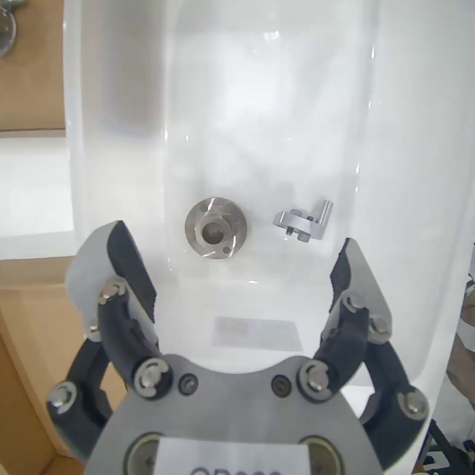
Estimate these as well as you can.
Question: need width of the round metal flange near column 216, row 224
[A] 0.083 meters
[B] 0.054 meters
[C] 0.035 meters
[D] 0.023 meters
Answer: B

Question: At what distance from the camera does the round metal flange near column 216, row 224 appear?
[A] 0.096 meters
[B] 0.187 meters
Answer: B

